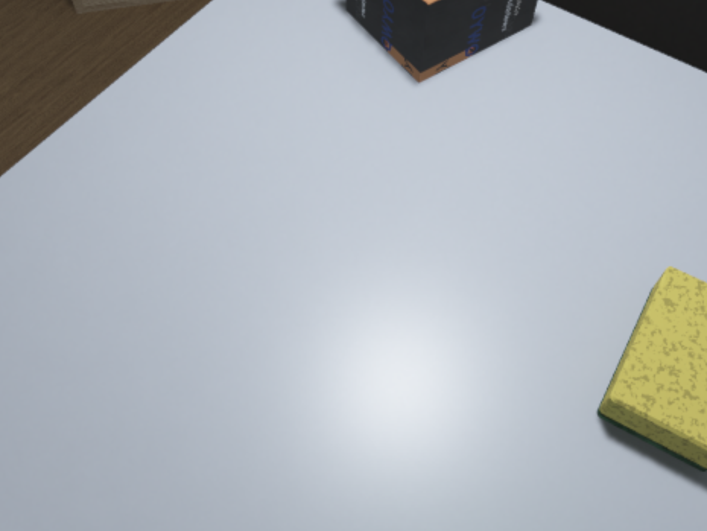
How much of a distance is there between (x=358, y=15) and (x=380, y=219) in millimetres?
215

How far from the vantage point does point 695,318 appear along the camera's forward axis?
1.573ft

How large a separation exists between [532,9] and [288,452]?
1.426 ft

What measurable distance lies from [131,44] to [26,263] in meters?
1.109

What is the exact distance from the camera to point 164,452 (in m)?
0.462

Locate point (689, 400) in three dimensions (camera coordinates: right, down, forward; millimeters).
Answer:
(204, 82, 450)

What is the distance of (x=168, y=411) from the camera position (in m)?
0.476

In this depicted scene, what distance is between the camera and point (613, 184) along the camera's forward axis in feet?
1.885

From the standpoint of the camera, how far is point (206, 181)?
1.877 feet

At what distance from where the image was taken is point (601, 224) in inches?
21.86

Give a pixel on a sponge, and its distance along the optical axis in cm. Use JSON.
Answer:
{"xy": [687, 368], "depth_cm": 46.1}

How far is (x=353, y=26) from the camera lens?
2.178 ft

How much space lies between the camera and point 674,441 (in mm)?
449

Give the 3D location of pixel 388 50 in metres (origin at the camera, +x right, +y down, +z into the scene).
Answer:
(0.030, -0.186, 0.644)
